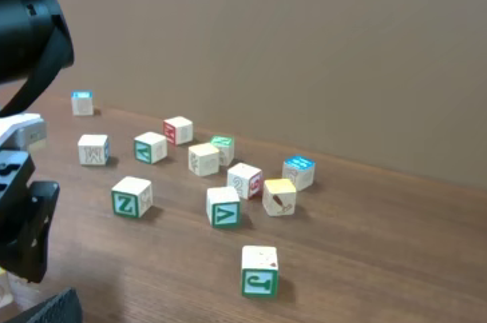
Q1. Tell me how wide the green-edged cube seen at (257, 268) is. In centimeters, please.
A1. Close to 2.9 centimeters.

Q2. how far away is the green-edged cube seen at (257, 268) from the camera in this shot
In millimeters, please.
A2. Roughly 351 millimeters.

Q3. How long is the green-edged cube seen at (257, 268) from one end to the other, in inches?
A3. About 1.6 inches.

